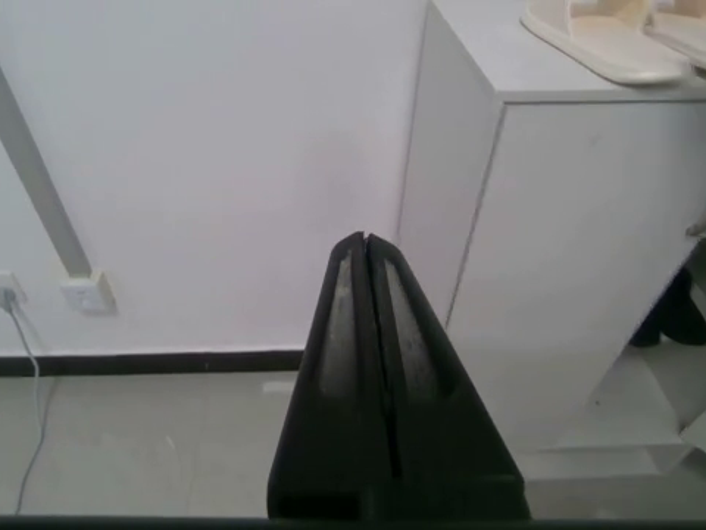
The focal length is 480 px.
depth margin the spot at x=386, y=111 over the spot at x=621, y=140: 25.5cm
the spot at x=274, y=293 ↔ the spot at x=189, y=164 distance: 28.8cm
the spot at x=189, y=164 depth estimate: 67.1cm
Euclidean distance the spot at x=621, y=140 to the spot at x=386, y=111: 32.2cm
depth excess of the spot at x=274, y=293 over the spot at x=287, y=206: 13.1cm
